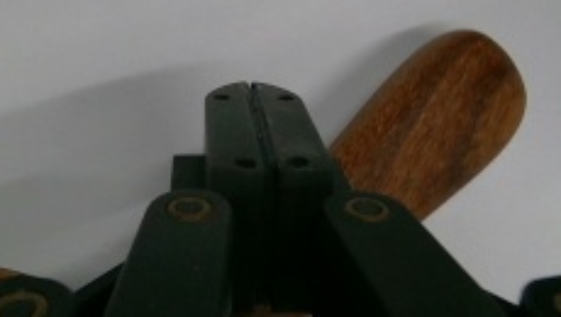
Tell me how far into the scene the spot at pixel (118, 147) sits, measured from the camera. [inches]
4.6

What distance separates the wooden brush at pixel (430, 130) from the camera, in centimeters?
10.7

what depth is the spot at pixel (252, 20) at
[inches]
5.0

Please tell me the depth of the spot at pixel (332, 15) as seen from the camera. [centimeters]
13.5

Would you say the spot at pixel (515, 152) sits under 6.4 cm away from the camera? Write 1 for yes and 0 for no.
0

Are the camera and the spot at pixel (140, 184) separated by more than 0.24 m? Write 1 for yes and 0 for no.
0

